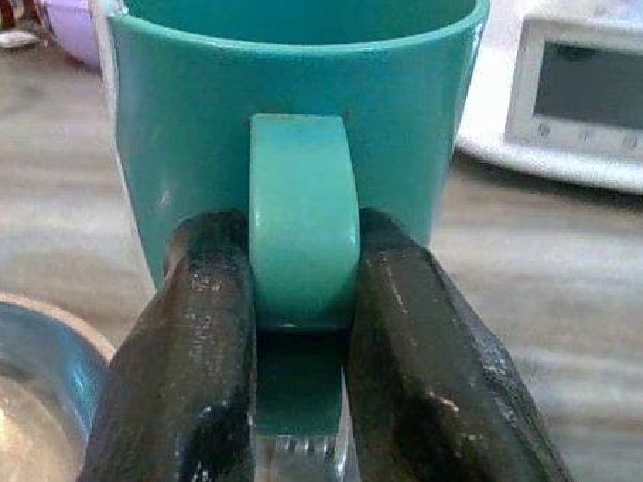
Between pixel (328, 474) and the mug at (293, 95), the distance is 133mm.
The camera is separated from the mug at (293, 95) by 88mm.
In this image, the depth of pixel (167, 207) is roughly 115mm.
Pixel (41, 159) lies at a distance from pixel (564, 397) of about 313mm.
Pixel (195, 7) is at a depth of 146mm.
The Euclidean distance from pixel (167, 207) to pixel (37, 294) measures 156mm.
